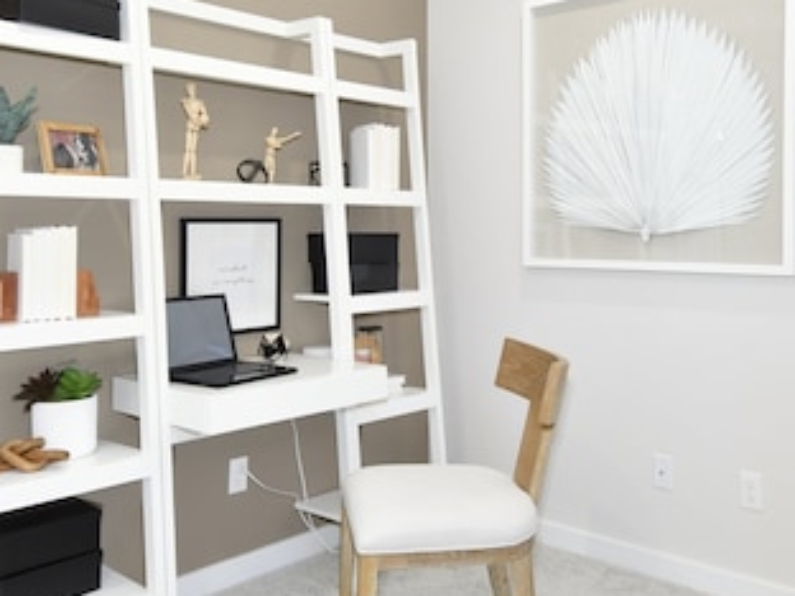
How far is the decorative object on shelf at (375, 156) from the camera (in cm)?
320.1
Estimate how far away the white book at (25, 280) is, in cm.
224.0
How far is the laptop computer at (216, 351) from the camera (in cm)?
275.0
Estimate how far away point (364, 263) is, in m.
3.230
